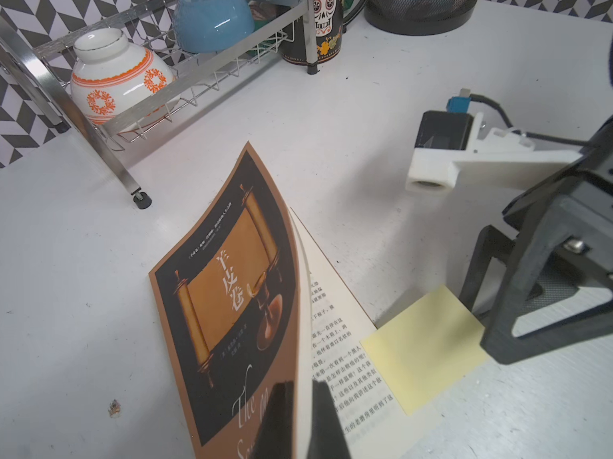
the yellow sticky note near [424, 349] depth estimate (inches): 7.7
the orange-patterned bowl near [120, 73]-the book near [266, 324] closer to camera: book
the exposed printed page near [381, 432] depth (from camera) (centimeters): 17.5
